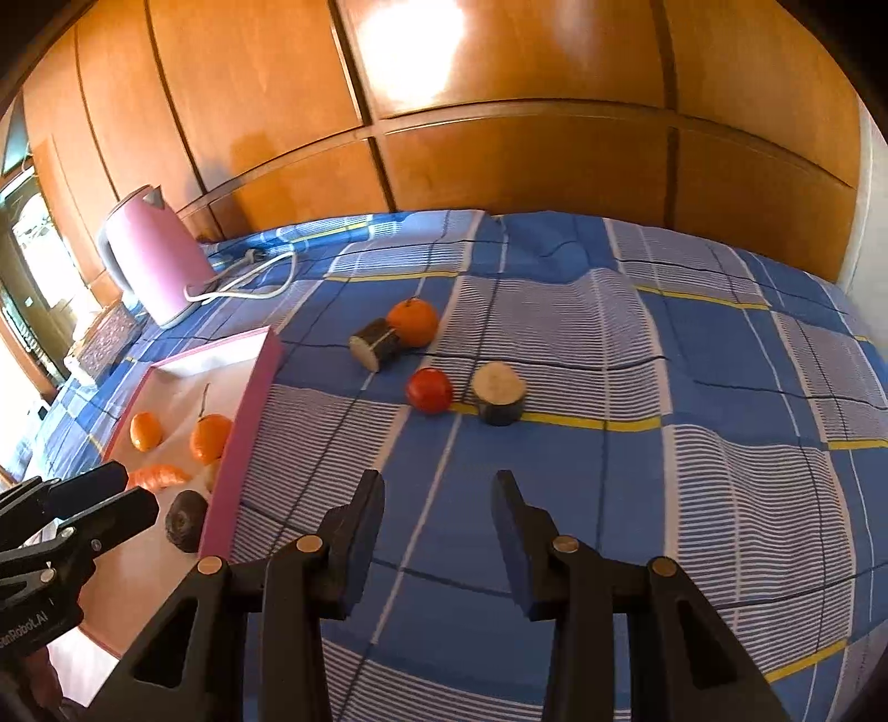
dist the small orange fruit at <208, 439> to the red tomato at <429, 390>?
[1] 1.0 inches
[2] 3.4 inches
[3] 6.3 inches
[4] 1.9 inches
3
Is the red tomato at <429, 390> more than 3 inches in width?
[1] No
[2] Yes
1
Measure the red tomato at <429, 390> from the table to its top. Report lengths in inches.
0.7 inches
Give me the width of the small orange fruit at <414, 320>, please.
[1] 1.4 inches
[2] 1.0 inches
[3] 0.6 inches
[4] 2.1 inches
1
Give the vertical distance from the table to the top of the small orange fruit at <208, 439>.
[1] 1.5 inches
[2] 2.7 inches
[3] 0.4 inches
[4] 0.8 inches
1
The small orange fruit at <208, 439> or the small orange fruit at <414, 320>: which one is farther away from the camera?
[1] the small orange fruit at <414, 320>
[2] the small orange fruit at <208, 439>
1
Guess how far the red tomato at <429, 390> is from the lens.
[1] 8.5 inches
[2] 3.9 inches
1
